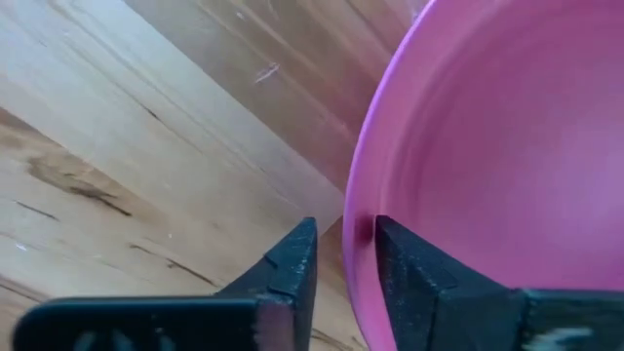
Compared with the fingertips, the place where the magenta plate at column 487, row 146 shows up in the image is higher.
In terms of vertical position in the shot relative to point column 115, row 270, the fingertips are further up.
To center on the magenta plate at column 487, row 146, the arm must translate right.
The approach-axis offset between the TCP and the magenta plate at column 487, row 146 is 1.2 cm.
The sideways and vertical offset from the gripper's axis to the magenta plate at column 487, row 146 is 4.9 cm to the right and 2.6 cm up.
